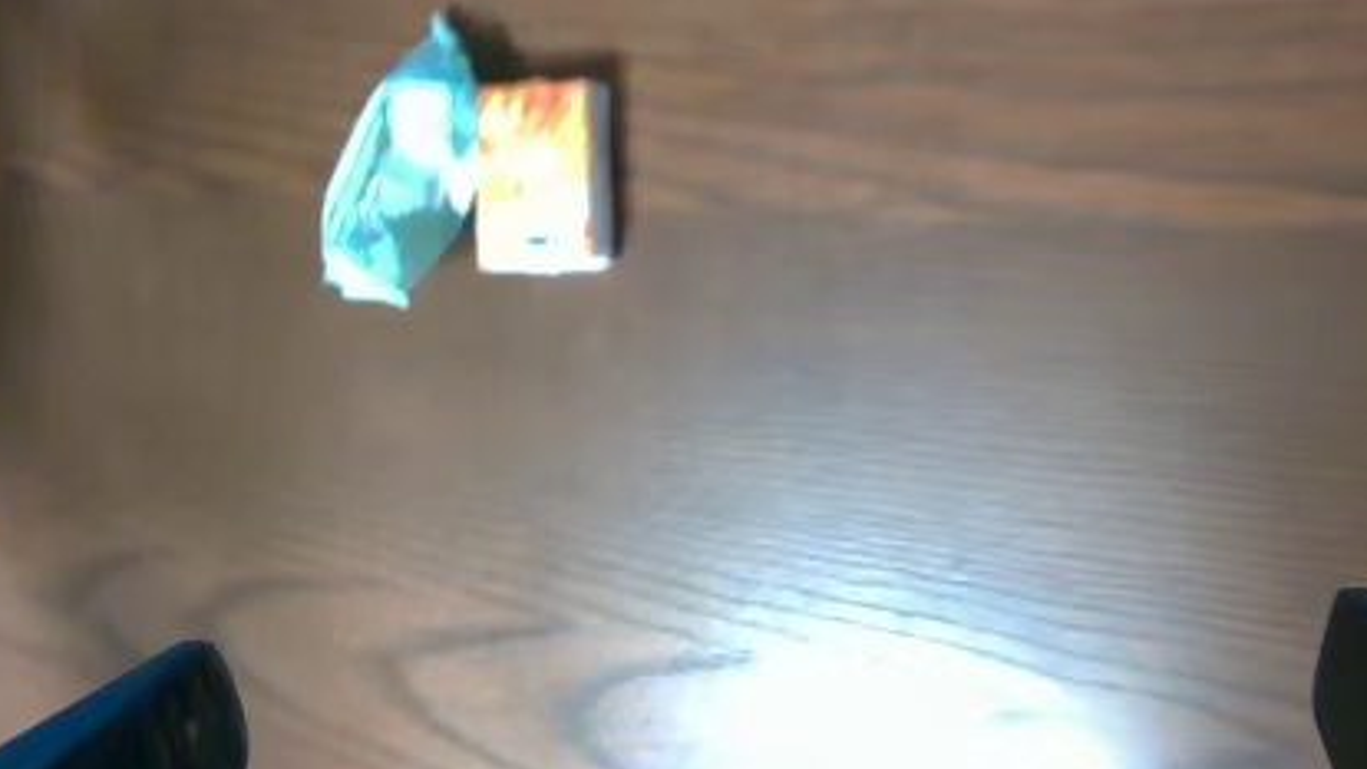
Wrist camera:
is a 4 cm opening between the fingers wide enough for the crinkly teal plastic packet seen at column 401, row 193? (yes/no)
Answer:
No
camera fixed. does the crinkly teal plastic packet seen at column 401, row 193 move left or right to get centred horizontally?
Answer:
right
